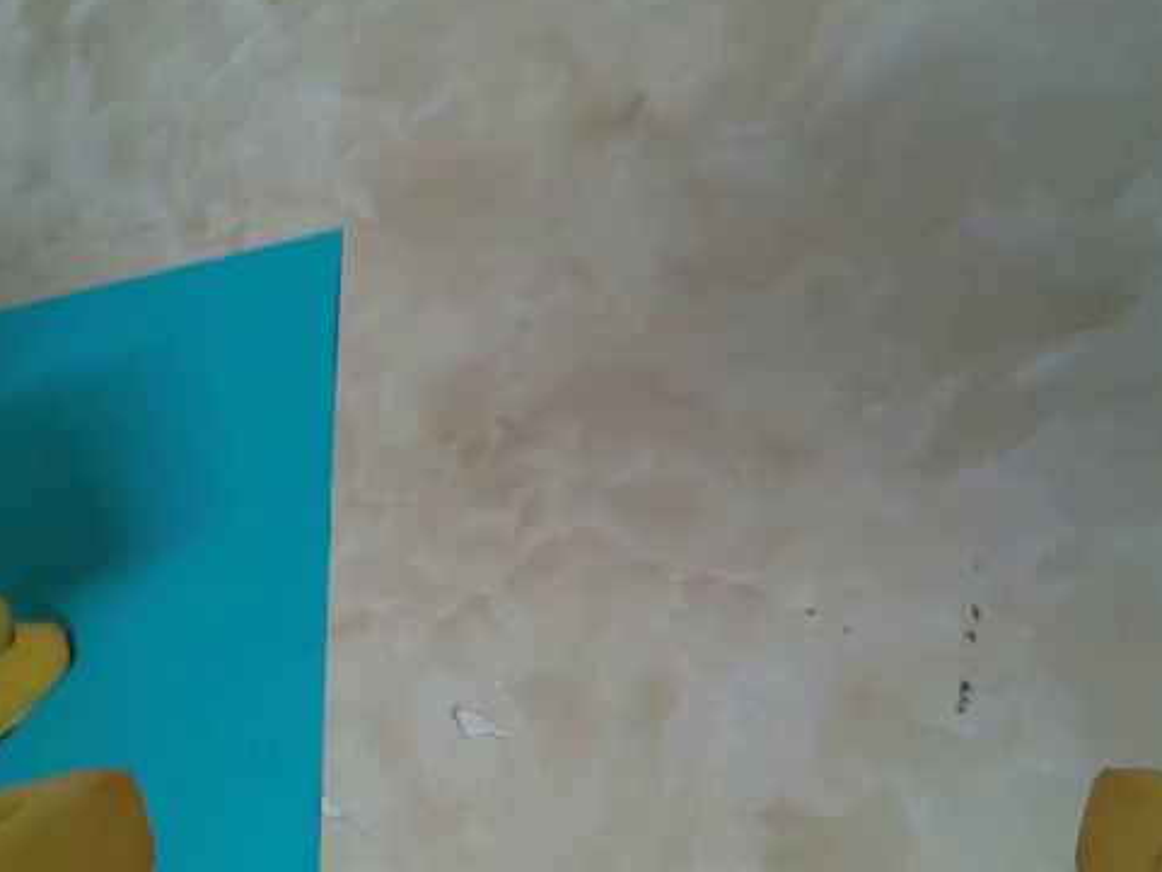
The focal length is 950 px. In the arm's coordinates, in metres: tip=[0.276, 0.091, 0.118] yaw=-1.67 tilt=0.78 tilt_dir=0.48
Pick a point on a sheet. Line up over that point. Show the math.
Sheet: pixel (153, 571)
Spot straight below the gripper: (877, 719)
Offset right in the picture ~ -0.219 m
Offset up in the picture ~ 0.037 m
Picture right, in the arm's axes = (cos(yaw), sin(yaw)) = (cos(-1.67), sin(-1.67)) = (-0.099, -0.995)
Picture up, in the arm's axes = (-sin(yaw), cos(yaw)) = (0.995, -0.099)
Move = offset right * picture right + offset up * picture up = -0.219 * (-0.099, -0.995) + 0.037 * (0.995, -0.099) = (0.058, 0.214) m
Target = tip + move = (0.276, 0.091) + (0.058, 0.214) = (0.334, 0.305) m
Length of the move = sqrt(0.058**2 + 0.214**2) = 0.222 m
Lined up before moving (within 0.02 m)? 0.222 >= 0.02, so no
